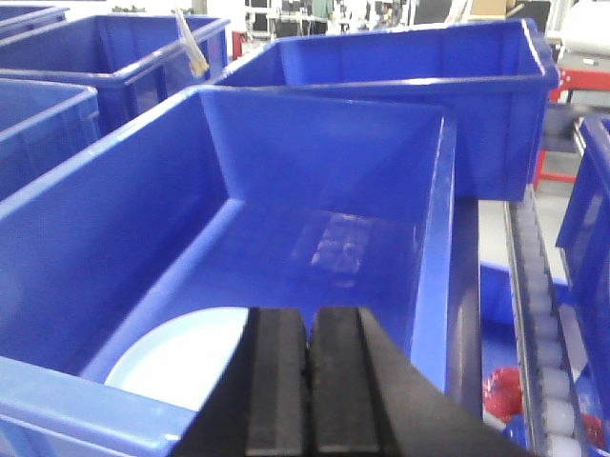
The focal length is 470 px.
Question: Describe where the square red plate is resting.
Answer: The plate-like object is white and round, not square and red, and it rests in the blue bin.

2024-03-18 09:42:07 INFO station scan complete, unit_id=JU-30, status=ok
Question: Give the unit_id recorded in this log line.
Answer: JU-30

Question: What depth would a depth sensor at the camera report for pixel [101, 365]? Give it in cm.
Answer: Around 44.1 cm

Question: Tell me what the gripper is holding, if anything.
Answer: The gripper doesn't appear to be holding anything.

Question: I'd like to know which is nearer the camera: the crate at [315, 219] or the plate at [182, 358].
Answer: The plate

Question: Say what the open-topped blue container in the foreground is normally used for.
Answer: Holding or storing items

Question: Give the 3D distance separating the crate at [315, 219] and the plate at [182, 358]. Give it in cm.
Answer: Around 30.5 cm

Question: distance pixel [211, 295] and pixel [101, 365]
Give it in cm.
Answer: Around 13.1 cm

